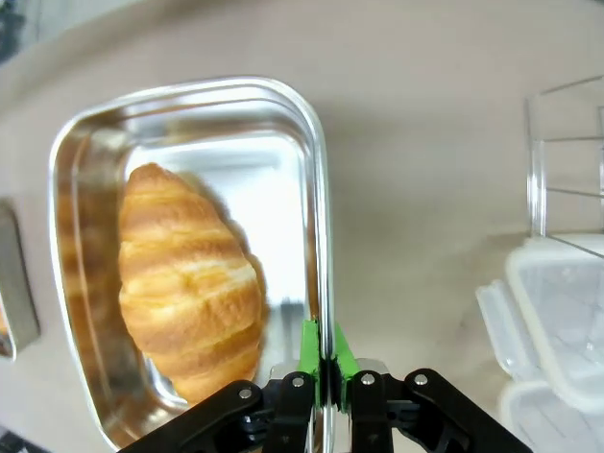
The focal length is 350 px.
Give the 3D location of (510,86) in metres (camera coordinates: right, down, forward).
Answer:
(0.147, -0.100, 0.204)

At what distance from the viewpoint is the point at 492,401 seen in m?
0.241

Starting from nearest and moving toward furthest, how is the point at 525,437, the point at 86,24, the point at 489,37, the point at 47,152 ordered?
the point at 489,37, the point at 525,437, the point at 86,24, the point at 47,152

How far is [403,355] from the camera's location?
25.3cm

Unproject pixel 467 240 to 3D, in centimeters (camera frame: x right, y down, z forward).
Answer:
(11.7, 0.9, 22.9)

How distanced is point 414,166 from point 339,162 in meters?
0.052

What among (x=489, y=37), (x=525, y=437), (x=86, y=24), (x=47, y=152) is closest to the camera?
(x=489, y=37)

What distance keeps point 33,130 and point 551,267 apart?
52.4 cm

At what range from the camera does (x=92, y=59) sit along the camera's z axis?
10.81 inches

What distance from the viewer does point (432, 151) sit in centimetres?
22.6

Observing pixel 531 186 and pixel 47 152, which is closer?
pixel 531 186

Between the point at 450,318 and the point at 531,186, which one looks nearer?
the point at 531,186

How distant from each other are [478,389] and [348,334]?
0.123m

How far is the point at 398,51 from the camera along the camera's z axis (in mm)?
219

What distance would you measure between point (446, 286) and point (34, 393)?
616mm

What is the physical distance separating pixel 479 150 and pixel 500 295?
0.345ft

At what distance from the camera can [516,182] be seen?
214 mm

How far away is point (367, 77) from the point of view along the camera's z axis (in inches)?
8.95

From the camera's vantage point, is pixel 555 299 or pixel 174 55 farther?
pixel 174 55

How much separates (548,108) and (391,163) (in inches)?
5.09

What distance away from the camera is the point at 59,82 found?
28.8cm

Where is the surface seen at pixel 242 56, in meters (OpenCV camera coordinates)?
(-0.045, -0.130, 0.244)

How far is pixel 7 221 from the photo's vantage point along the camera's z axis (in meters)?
0.324
